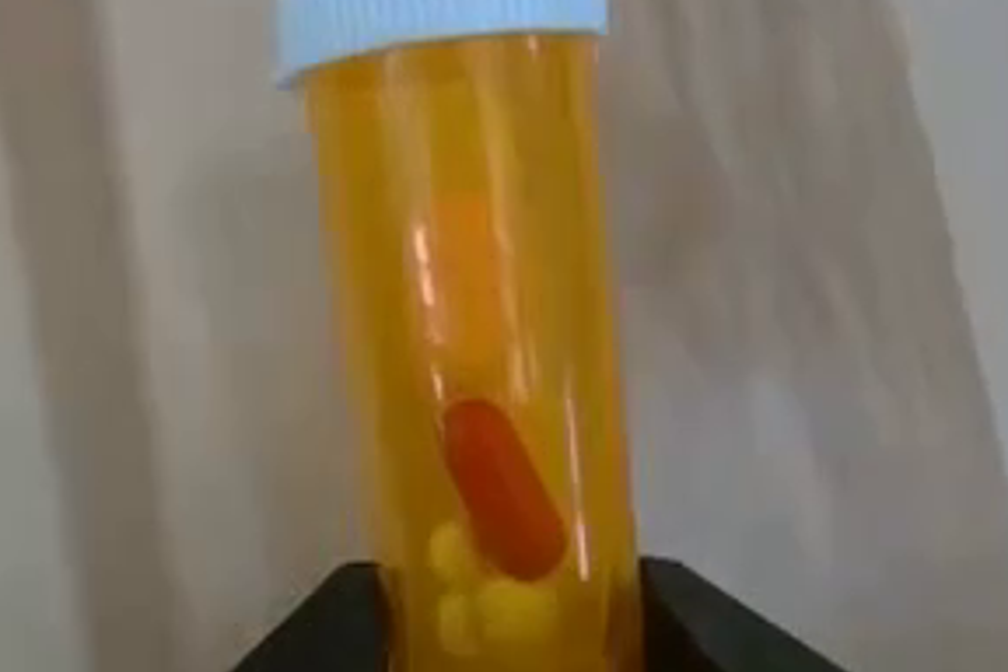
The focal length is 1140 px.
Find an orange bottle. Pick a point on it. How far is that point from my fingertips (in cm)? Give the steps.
Where the fingertips would meet: at (499, 612), depth: about 10.9 cm
Orange bottle: at (488, 348), depth: about 8.9 cm
Ahead = object depth - fingertip depth = 8.9 - 10.9 = -2.0 cm
Right of the fingertips: about -0.3 cm
Down from the fingertips: about -2.4 cm
Total distance = sqrt(ahead^2 + right^2 + down^2) = sqrt((-2.0)^2 + (-0.3)^2 + (-2.4)^2) = 3.1 cm
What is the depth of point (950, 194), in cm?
12.3
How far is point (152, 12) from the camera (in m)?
0.121
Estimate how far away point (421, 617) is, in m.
0.094
